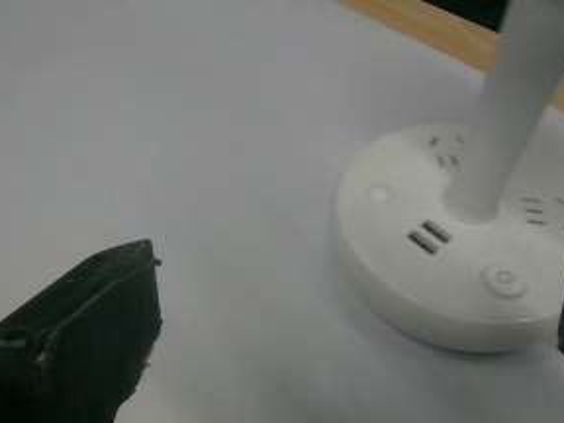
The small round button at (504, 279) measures 15 millimetres across.
